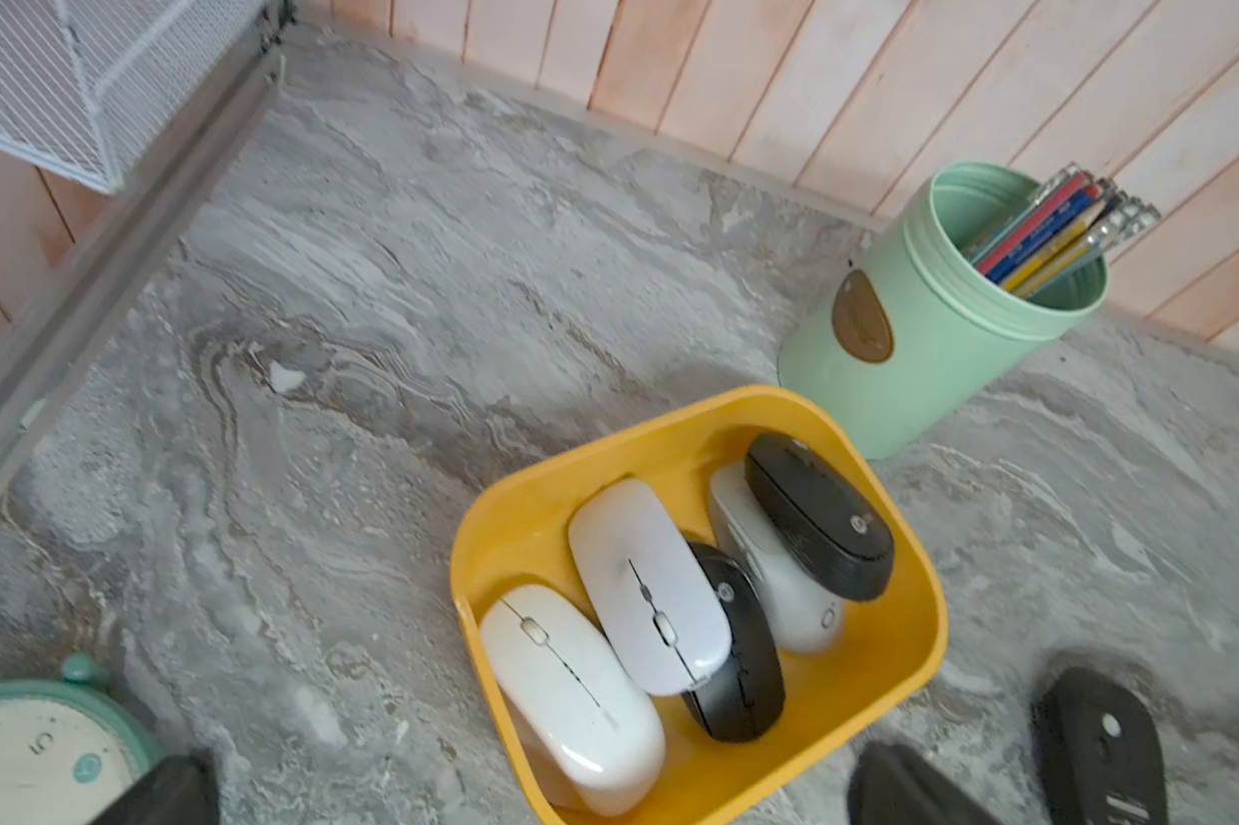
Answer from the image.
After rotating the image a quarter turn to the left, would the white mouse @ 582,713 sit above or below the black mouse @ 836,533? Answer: Below
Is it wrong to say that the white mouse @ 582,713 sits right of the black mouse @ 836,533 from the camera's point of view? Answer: Yes
